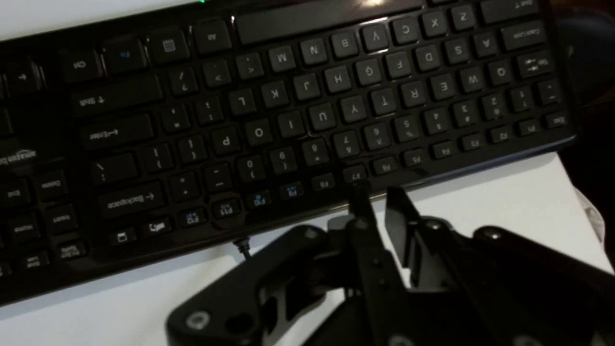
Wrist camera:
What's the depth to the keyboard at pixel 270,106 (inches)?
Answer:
around 7.9 inches
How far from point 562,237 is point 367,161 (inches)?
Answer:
around 6.2 inches
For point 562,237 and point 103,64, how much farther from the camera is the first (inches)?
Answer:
around 2.2 inches
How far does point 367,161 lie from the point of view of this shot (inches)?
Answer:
around 8.2 inches
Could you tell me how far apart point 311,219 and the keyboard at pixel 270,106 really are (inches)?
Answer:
around 2.7 inches
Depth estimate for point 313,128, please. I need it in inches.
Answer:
around 8.0 inches
